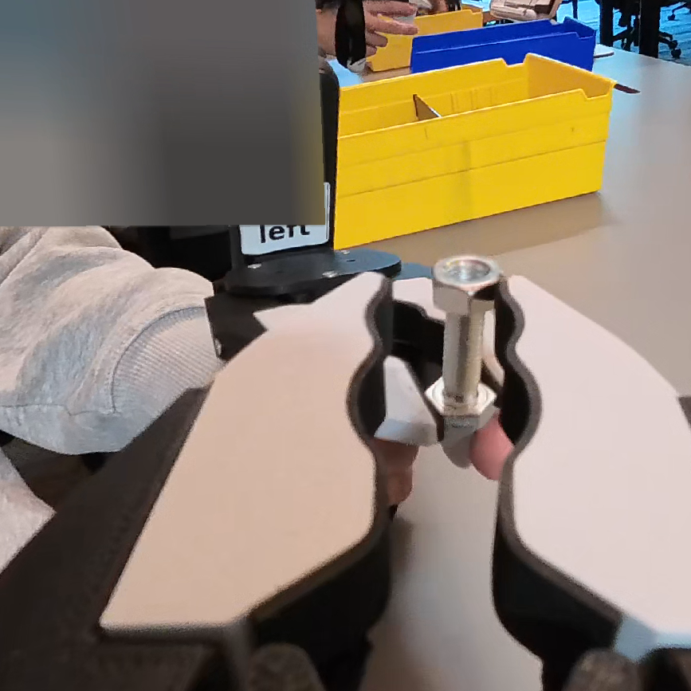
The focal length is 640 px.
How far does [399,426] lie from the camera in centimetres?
16.2

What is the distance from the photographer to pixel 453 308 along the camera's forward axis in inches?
5.73

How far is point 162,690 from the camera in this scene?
0.209ft

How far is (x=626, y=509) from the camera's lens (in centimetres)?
7.4

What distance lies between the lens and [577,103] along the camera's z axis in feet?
1.729

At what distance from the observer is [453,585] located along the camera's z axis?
269 mm

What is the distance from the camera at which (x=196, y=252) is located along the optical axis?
1111 millimetres
